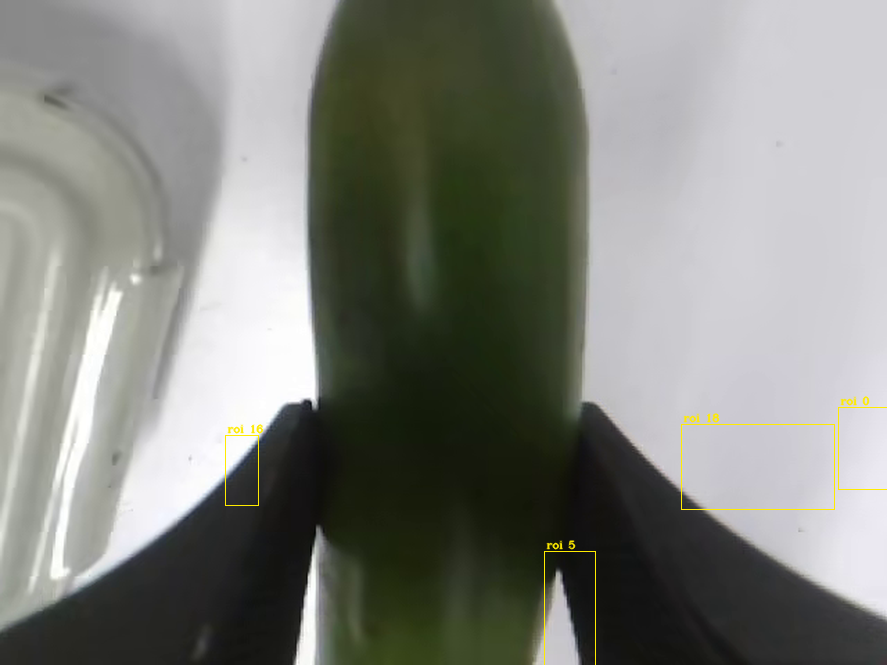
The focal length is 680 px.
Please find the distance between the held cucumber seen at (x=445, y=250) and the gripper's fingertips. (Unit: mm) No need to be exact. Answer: 49
